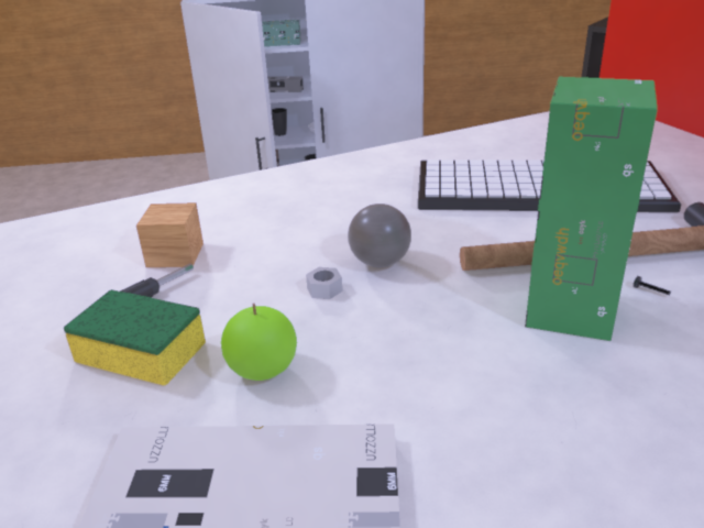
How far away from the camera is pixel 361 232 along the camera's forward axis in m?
0.661

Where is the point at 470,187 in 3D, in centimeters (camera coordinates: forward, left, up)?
(82.7, -14.7, 9.5)

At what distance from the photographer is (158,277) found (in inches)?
27.47

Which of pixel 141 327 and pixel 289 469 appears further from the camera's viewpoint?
pixel 141 327

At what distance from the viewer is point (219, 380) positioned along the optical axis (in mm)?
551

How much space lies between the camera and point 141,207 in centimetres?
85.1

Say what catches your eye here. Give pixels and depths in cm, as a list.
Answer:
- nut (323, 283): 64.3 cm
- ball (380, 235): 65.5 cm
- cube (169, 234): 69.4 cm
- hammer (645, 244): 68.0 cm

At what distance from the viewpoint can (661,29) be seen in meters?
0.992

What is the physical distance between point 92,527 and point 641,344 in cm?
45.1

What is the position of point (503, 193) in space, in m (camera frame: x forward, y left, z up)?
(0.809, -0.184, 0.086)

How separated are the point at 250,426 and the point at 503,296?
0.285m

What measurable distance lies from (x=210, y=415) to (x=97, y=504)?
11.0cm

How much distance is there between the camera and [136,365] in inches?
21.45

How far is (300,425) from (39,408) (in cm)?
22.1

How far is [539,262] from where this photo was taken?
56.0 centimetres

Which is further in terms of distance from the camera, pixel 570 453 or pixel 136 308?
pixel 136 308

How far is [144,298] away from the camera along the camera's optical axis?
0.592 m

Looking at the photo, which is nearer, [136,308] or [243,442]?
[243,442]
